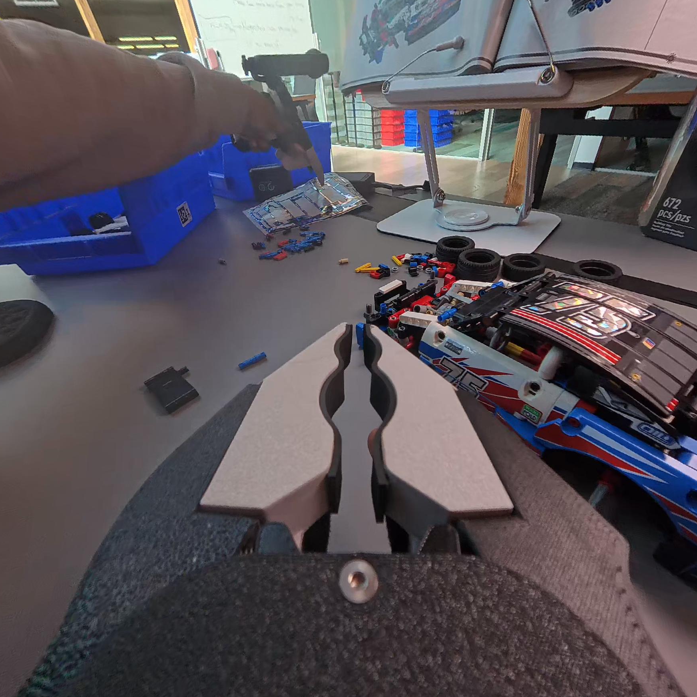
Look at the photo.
Can you tell how far the spot at (242,234) is from the camera?
A. 28.0 cm
B. 53.2 cm
-> B.
how far away is the spot at (612,183) from the camera in this shot
A. 264.6 cm
B. 408.8 cm
-> A.
Give me the range from the camera to the spot at (409,469).
A. 0.8 cm
B. 3.4 cm
C. 7.0 cm
D. 1.7 cm
-> C.
For this image, determine the depth of the spot at (472,422).
A. 5.4 cm
B. 8.2 cm
-> B.
camera to the spot at (308,317) longer than camera to the spot at (256,68)?
A. Yes
B. No
-> B.
is the spot at (156,364) further away than 45 cm from cam
A. No
B. Yes
-> A.
How far do you reckon the spot at (308,317) is from the spot at (156,364)?
A. 14.3 cm
B. 8.2 cm
-> A.
